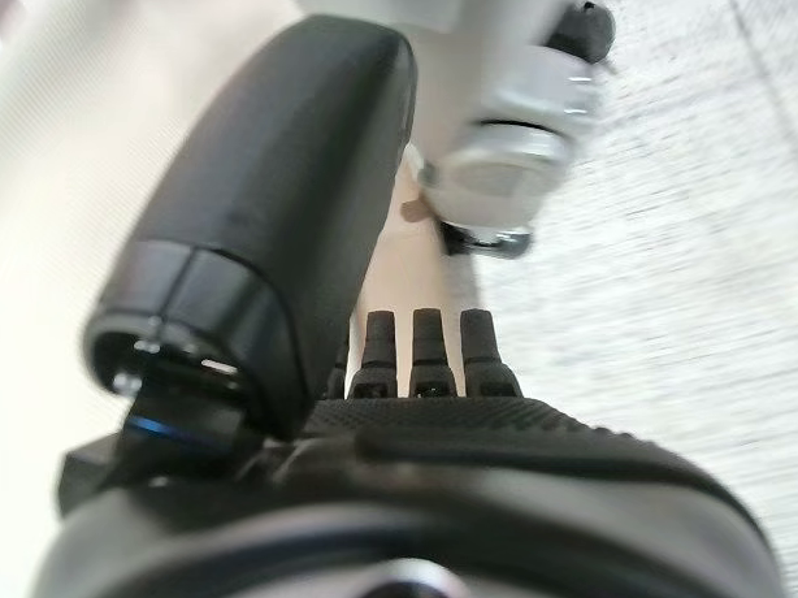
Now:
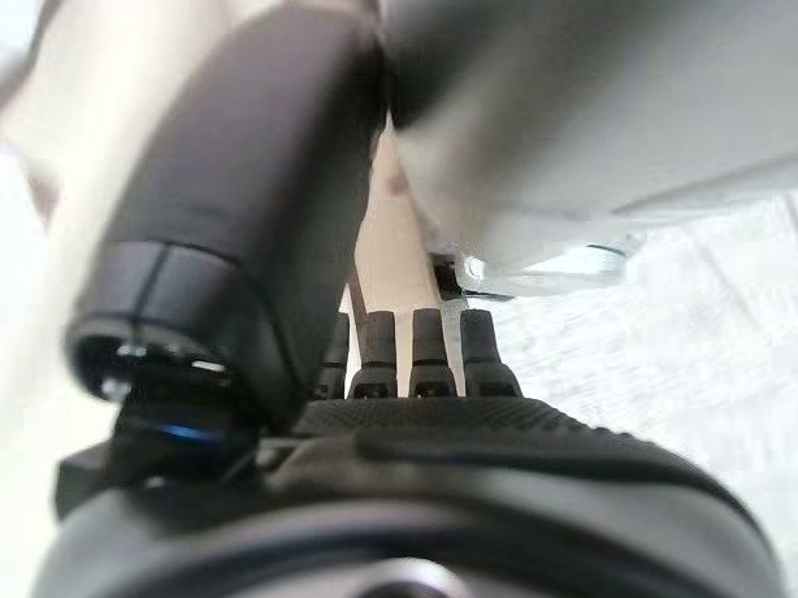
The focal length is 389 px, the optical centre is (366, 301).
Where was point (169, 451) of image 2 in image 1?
on the gripper
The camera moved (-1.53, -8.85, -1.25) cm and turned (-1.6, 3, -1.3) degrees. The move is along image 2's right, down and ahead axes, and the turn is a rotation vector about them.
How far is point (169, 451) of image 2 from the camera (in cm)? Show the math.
Same point in image 1: it moves with the camera, so can't triangulate
Estimated depth ≈ 5.2 cm
